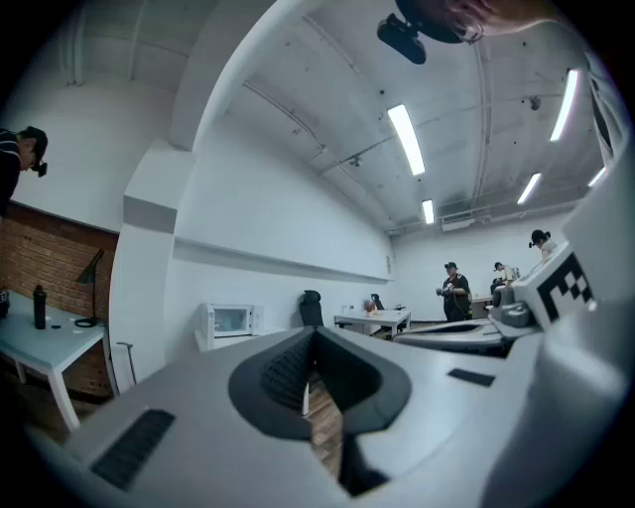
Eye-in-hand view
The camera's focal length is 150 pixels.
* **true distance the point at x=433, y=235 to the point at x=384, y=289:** 8.0 ft
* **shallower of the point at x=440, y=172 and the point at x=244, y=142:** the point at x=244, y=142
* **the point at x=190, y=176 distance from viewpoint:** 2.8 ft
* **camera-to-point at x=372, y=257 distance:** 11.2 ft
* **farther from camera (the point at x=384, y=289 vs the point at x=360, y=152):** the point at x=384, y=289
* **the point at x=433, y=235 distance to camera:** 13.7 ft
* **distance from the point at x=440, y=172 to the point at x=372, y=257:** 7.9 ft
